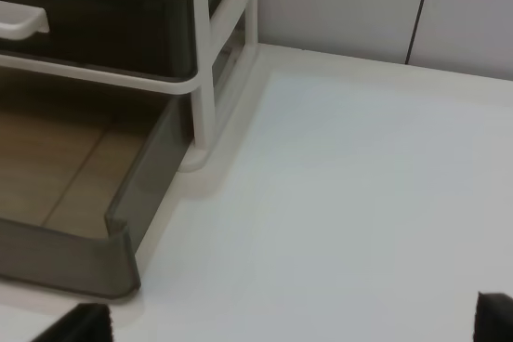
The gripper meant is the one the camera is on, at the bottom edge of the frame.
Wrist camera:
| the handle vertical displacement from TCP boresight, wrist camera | 2.9 cm up |
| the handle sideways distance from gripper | 19.7 cm to the left |
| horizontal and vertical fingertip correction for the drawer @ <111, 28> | 12.4 cm to the left, 2.1 cm up |
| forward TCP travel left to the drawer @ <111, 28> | 33.5 cm |
